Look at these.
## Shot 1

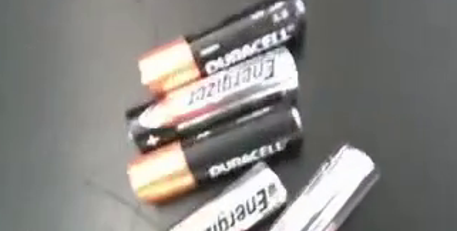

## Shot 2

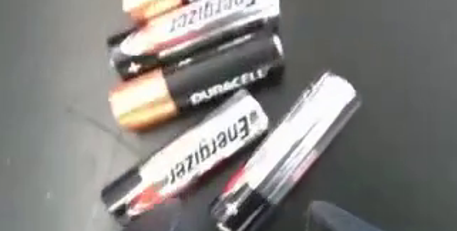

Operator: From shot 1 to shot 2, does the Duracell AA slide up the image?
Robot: Yes
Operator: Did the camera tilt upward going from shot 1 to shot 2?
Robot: No
